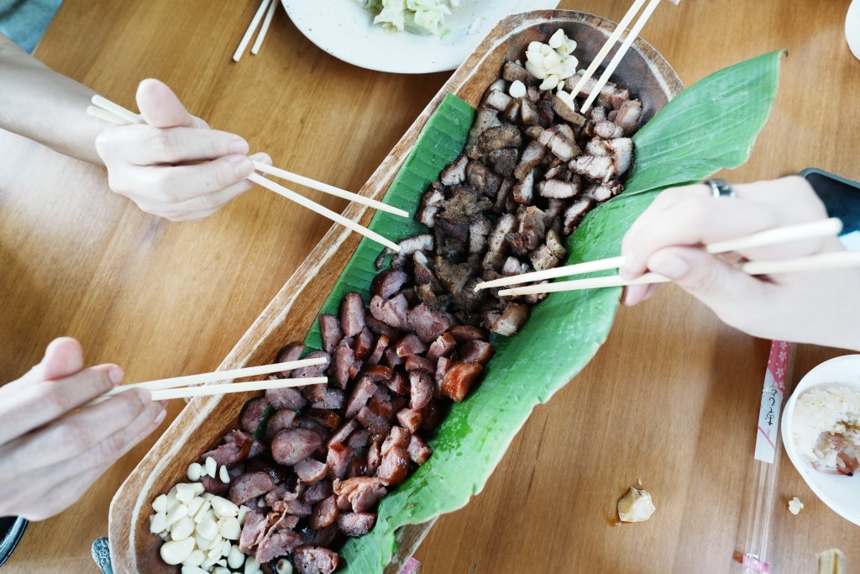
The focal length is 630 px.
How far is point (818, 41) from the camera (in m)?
0.625
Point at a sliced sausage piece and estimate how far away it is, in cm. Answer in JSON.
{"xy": [359, 493], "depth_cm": 43.2}
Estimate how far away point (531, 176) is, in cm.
51.1
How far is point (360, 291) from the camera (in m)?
0.493
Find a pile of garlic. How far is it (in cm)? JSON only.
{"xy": [552, 60], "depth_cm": 52.2}
